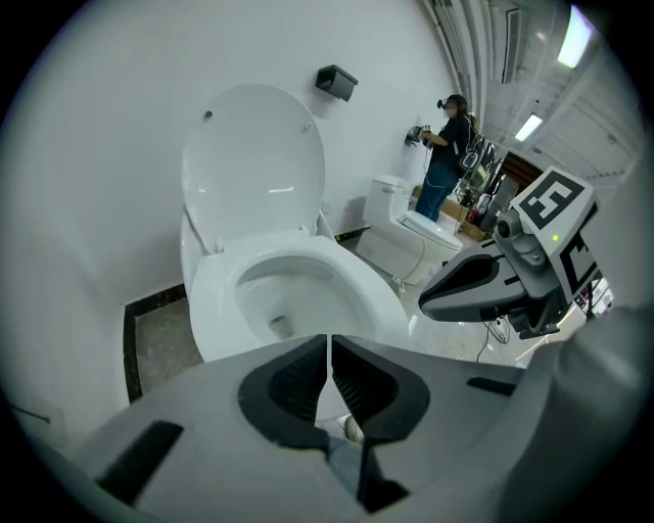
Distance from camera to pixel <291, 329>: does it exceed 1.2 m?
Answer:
No
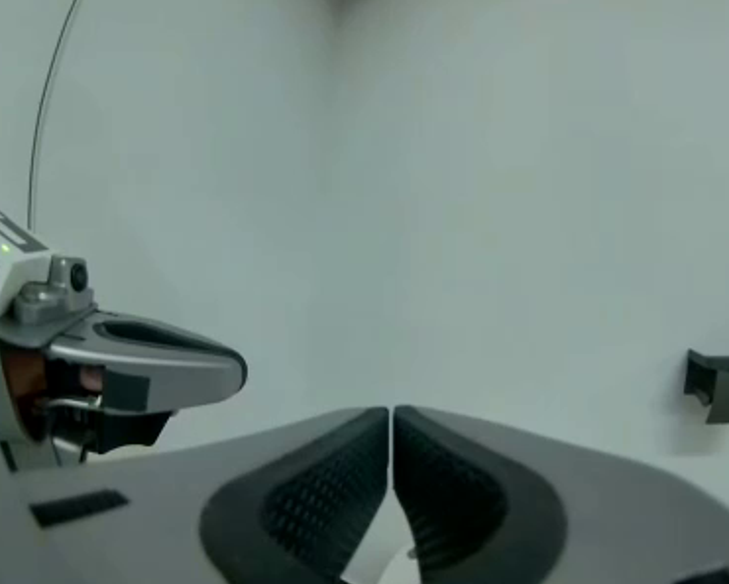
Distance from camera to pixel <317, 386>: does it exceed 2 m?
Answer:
No
